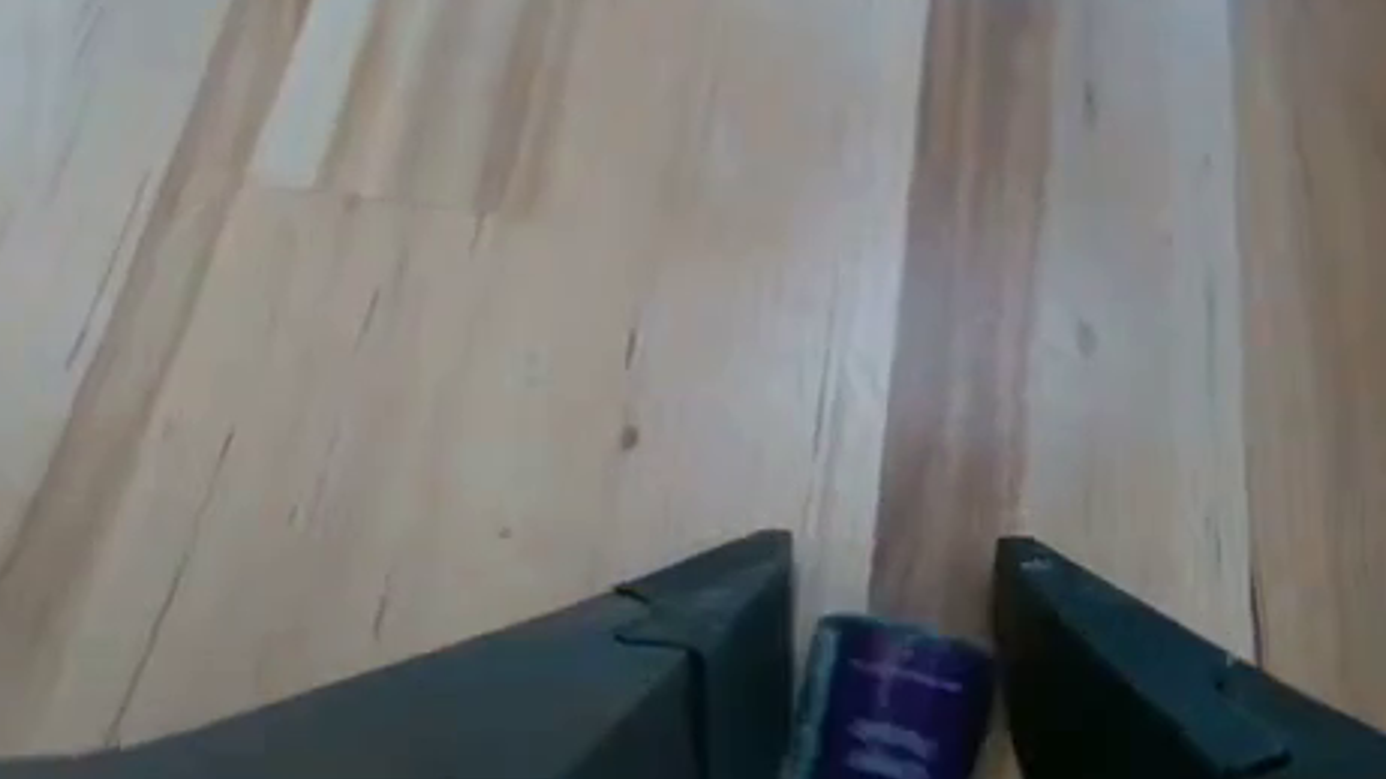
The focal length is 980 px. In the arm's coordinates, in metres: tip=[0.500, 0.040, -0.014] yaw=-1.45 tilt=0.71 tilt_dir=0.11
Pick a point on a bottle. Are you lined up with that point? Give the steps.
Bottle: pixel (879, 741)
Where the gripper would land if it went straight down: (906, 574)
Gap right in the picture ≈ -0.004 m
Gap up in the picture ≈ -0.019 m
Picture right, in the arm's axes = (cos(yaw), sin(yaw)) = (cos(-1.45), sin(-1.45)) = (0.121, -0.993)
Picture up, in the arm's axes = (-sin(yaw), cos(yaw)) = (0.993, 0.121)
Move = gap right × picture right + gap up × picture up = -0.004 × (0.121, -0.993) + (-0.019) × (0.993, 0.121) = (-0.019, 0.002) m
Goal = tip + move = (0.500, 0.040) + (-0.019, 0.002) = (0.481, 0.042) m
Distance to move = √((-0.019)² + 0.002²) = 0.019 m
Lined up (within 0.02 m)? 0.019 < 0.02, so yes
